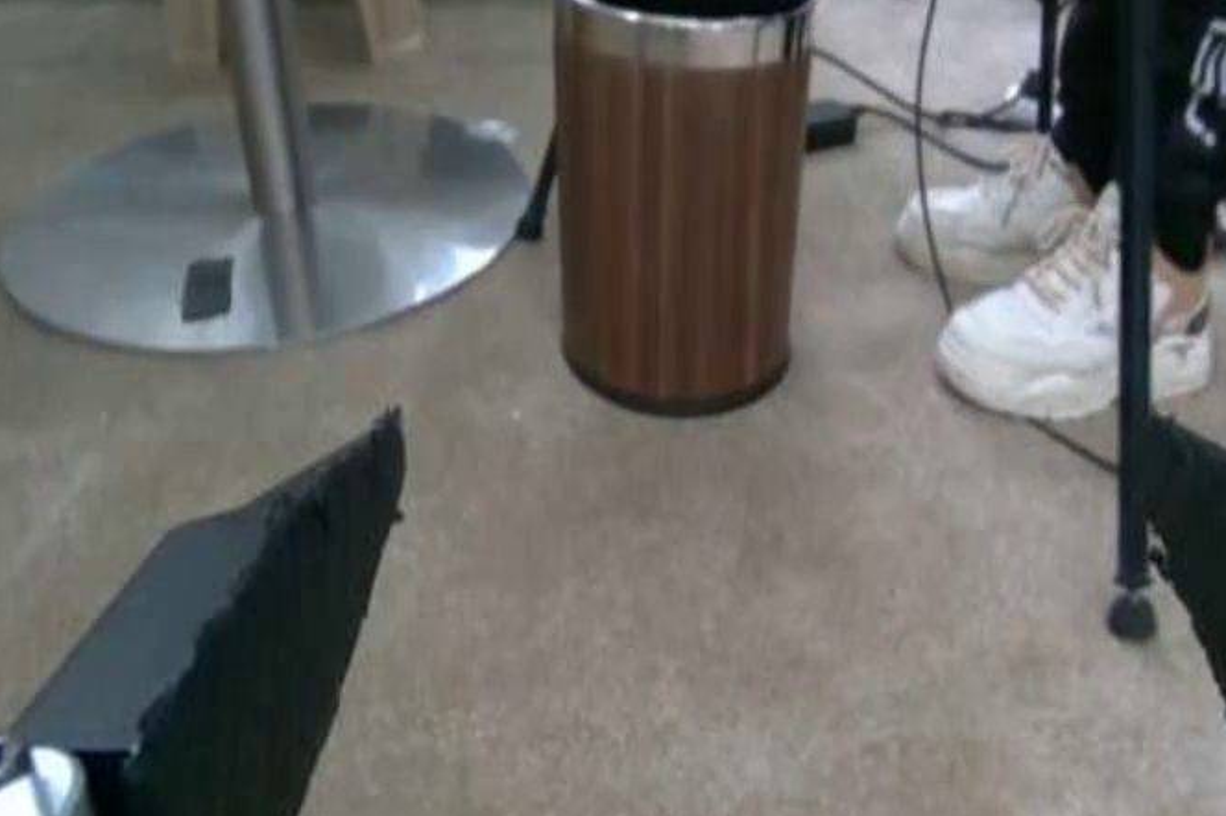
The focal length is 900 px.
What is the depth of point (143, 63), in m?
1.439
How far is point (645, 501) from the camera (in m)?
0.725
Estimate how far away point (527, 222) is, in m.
1.047
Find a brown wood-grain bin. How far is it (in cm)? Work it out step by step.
Location: (678, 178)
Endpoints: (556, 178), (799, 183)
Size in pixels = sqrt((799 - 556)^2 + (183 - 178)^2) = 243 px
Real size: about 21.1 cm
Depth = focal length * real size / size in pixels = 900 * 21.1 / 243 = 78.1 cm
